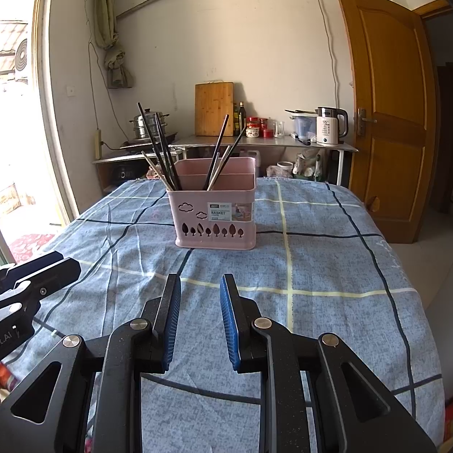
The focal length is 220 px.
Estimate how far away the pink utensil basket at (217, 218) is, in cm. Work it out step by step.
Real span ~ 13.9 cm
Opposite edges: (170, 203), (254, 203)
Span in the image = 254 - 170 = 84 px
Depth = focal length * real span / span in the image = 220 * 13.9 / 84 = 36.4 cm
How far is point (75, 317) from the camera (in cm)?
26.9
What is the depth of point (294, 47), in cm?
115.4
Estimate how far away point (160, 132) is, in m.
0.356
